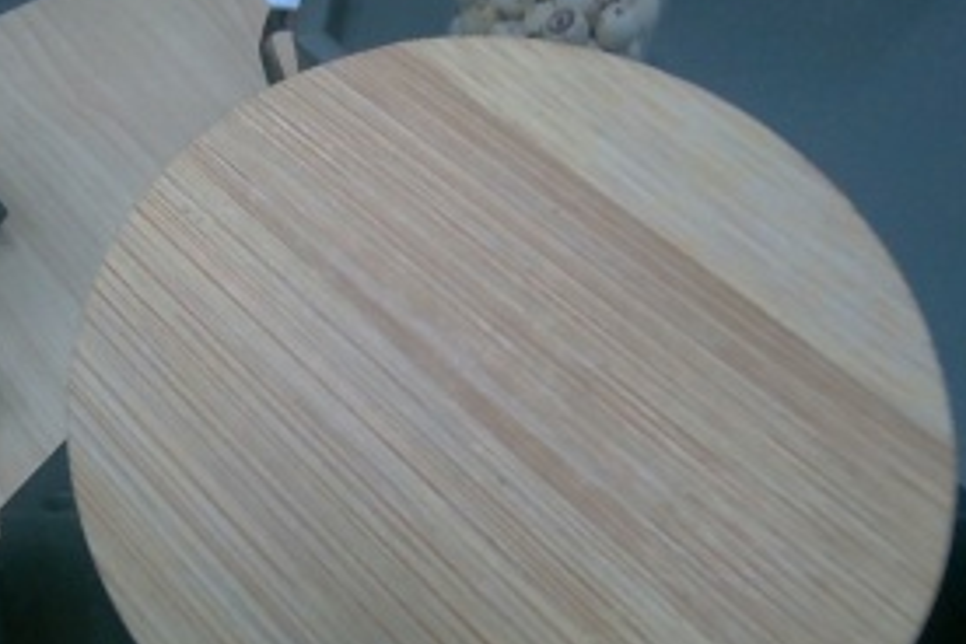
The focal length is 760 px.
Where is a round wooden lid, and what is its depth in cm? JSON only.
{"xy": [516, 446], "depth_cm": 6.1}
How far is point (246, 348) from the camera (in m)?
0.065
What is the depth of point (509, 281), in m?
0.065
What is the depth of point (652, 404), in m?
0.062
